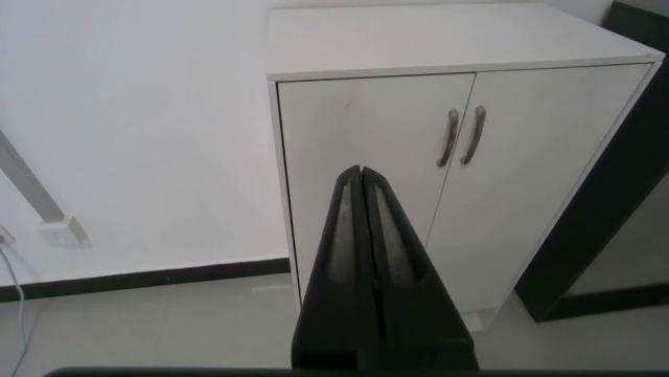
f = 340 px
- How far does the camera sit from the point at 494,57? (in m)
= 0.403
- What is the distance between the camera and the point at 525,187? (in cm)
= 54.0
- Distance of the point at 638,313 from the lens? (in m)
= 0.939
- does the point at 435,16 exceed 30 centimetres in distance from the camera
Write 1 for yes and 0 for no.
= 1
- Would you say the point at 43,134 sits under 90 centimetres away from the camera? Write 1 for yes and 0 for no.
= 1
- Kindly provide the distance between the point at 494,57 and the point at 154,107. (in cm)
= 57.5
